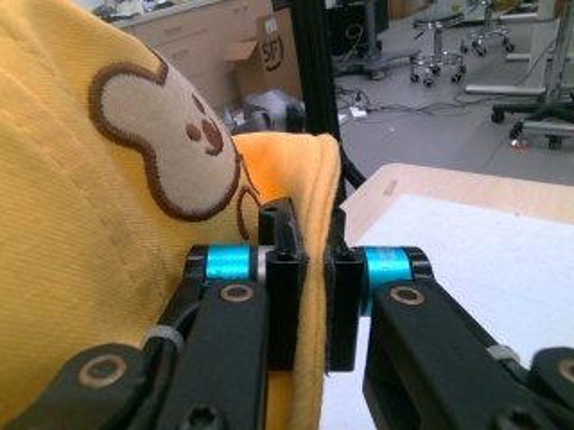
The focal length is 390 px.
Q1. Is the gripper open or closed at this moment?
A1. The gripper is closed on a fold of the material between its jaws.

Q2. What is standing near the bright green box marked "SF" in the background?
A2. The box marked "SF" is brown cardboard rather than bright green, and it stands near light-coloured cabinets.

Q3. Where along the depth axis is the surface at (284,352), counting from the camera? Report lengths in cm. A rough figure will do.
A3. 8 centimeters

Q4. When you look at this photo, can you tell me which of the two, the surface at (347,411) or the surface at (203,47), is positioned farther away from the camera that took it?
A4. The surface at (203,47)

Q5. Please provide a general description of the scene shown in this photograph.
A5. A black gripper with bright blue cylindrical parts is in the foreground, beside a large yellow fabric item bearing an embroidered cartoon face. A light wooden table with a white surface is to the right. The background shows a room with a grey floor, cabinets, a box, wheeled stools and scattered cables.

Q6. Could you estimate how far the fabric located at (314,269) is from the camera? Report lengths in cm. A rough figure will do.
A6. 9 centimeters

